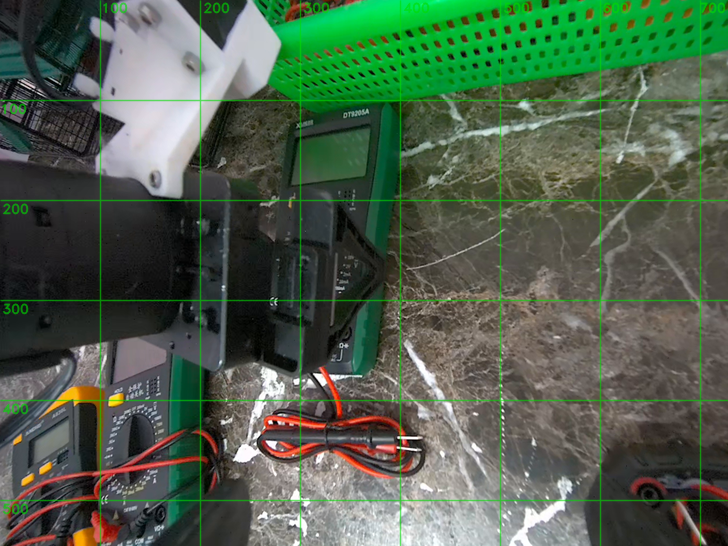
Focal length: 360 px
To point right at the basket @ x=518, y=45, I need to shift 53 millimetres right and 113 millimetres up.
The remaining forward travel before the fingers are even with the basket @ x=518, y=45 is 164 millimetres.
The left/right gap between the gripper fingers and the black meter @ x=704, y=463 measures 114 millimetres right.
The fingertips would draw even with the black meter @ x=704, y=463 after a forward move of 39 millimetres.
